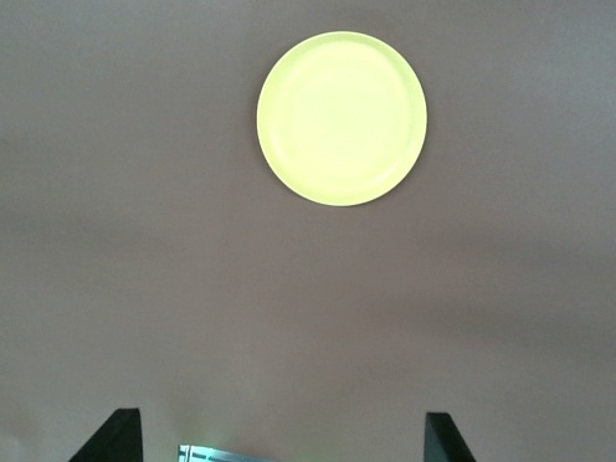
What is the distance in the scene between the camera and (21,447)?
2.323ft

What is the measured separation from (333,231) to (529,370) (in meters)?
0.319

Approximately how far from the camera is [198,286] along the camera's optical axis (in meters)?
0.613

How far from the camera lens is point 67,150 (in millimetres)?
575

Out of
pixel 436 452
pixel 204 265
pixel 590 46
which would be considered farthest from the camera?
pixel 204 265

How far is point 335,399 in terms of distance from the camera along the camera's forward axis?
64.8cm

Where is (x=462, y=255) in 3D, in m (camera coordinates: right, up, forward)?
(0.187, -0.029, 0.577)

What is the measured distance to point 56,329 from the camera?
647mm

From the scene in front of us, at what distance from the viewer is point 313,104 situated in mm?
538

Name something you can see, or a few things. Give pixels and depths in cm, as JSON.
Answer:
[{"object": "yellow plate", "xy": [342, 119], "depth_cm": 54.1}]

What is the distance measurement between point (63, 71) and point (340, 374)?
1.627ft

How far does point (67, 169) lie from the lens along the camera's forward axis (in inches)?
22.89

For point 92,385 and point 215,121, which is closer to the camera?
point 215,121

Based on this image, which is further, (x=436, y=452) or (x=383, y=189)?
(x=383, y=189)

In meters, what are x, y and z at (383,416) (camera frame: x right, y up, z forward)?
(0.104, -0.256, 0.651)

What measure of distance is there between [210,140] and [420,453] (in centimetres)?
51.1

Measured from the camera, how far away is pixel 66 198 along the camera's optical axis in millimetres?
592

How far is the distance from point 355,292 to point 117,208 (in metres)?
0.310
